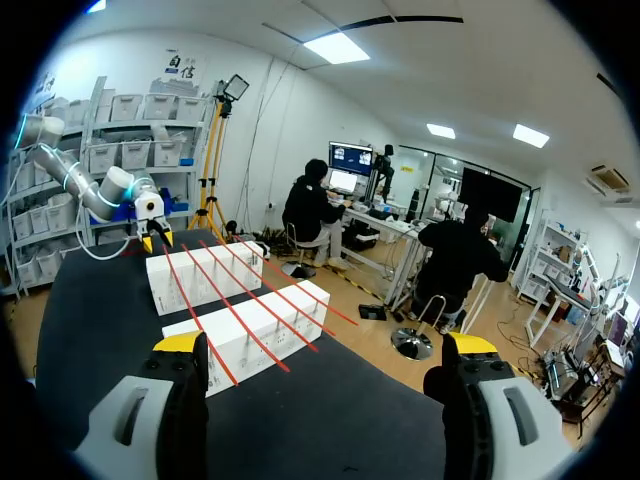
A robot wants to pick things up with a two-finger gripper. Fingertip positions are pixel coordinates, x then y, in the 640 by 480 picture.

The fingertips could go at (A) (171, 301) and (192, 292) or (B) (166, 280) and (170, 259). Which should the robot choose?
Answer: A

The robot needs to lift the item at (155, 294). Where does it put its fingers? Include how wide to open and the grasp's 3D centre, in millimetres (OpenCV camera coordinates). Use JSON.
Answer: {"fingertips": [[144, 282], [182, 279]], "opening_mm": 83, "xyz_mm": [-303, 68, 303]}

